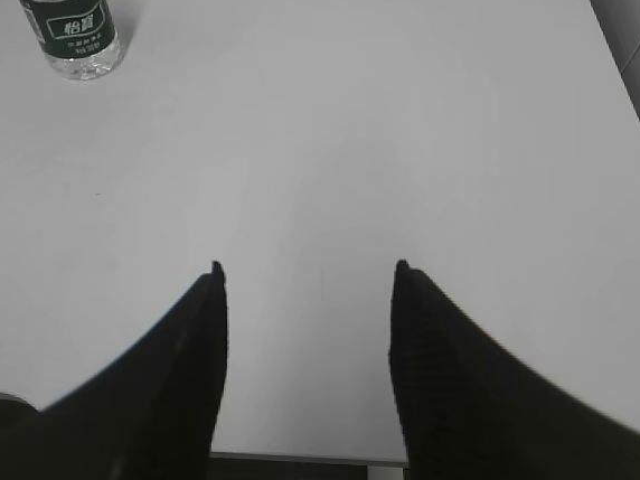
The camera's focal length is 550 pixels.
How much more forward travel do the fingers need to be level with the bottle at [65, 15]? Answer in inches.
Approximately 12.5 in.

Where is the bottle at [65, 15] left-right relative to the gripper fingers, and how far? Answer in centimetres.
Probably 16.8 cm to the left.

